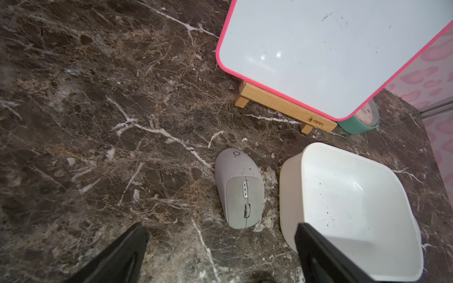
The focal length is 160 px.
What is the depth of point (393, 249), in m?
0.27
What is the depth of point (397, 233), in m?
0.27
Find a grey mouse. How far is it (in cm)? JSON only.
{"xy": [239, 184], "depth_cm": 21.1}
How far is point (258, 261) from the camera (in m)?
0.23
